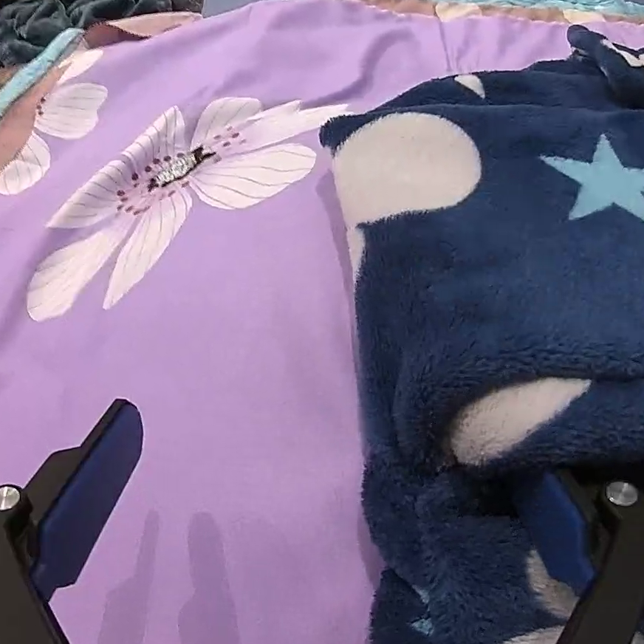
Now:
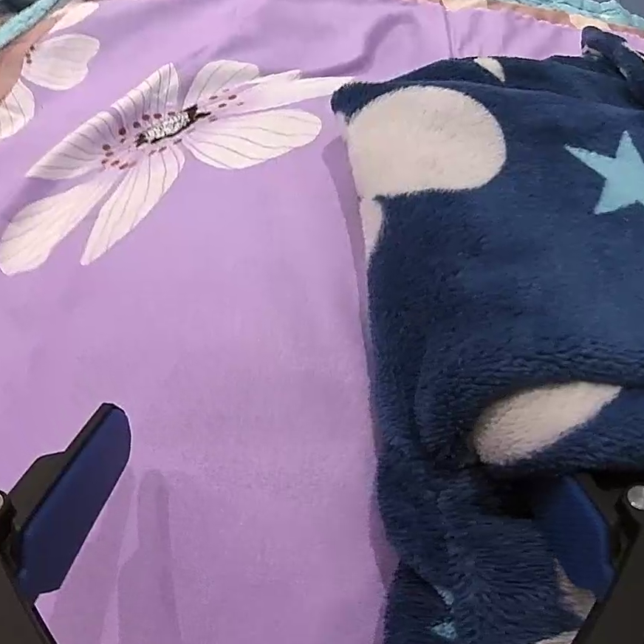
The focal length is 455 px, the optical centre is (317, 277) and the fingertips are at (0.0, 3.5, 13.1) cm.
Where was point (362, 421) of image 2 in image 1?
[353, 439]
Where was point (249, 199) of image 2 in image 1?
[251, 236]
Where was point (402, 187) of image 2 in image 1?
[381, 213]
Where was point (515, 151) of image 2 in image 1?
[491, 167]
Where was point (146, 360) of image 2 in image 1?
[161, 393]
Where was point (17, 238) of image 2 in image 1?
[43, 286]
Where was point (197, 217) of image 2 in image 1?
[204, 258]
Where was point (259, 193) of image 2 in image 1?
[260, 230]
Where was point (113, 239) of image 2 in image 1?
[130, 283]
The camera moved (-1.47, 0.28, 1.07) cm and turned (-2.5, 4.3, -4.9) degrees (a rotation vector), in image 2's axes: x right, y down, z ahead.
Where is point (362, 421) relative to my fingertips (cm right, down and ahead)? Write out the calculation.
Same point in image 1: (353, 439)
Lens distortion: small
With the camera's turn undone = (353, 439) rotated by (2.5, -4.3, 4.9) degrees = (306, 418)
Disparity in x = 306 − 362 = -56 px
Pixels from centre = 306 − 317 = -11 px
Depth = (focal length × move right − pixels from centre × move ahead) ÷ disparity = (455 × (-1.47) − (-11) × 1.07) ÷ (-56) = (-668.85 − (-11.77)) ÷ (-56) = -657.08 ÷ (-56) = 11.7 cm
Right of the camera = (x − centre x) × depth ÷ focal length = (362 − 317) × 11.7 ÷ 455 = 1.2 cm
Down from the camera = (y − centre y) × depth ÷ focal length = (421 − 277) × 11.7 ÷ 455 = 3.7 cm
Offset = (right, down, depth) − fingertips = (1.2, 3.7, 11.7) − (0.0, 3.5, 13.1) = (1.2, 0.2, -1.4) cm
Is that point where the fingertips would close? yes
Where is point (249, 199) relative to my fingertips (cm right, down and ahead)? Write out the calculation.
Same point in image 1: (251, 236)
Lens distortion: small
With the camera's turn undone = (251, 236) rotated by (2.5, -4.3, 4.9) degrees = (220, 208)
Disparity in x = 220 − 249 = -29 px
Pixels from centre = 220 − 317 = -97 px
Depth = (focal length × move right − pixels from centre × move ahead) ÷ disparity = (455 × (-1.47) − (-97) × 1.07) ÷ (-29) = (-668.85 − (-103.79)) ÷ (-29) = -565.06 ÷ (-29) = 19.5 cm
Right of the camera = (x − centre x) × depth ÷ focal length = (249 − 317) × 19.5 ÷ 455 = -2.9 cm
Down from the camera = (y − centre y) × depth ÷ focal length = (199 − 277) × 19.5 ÷ 455 = -3.3 cm
Offset = (right, down, depth) − fingertips = (-2.9, -3.3, 19.5) − (0.0, 3.5, 13.1) = (-2.9, -6.8, 6.4) cm
Is that point where the fingertips would close? no
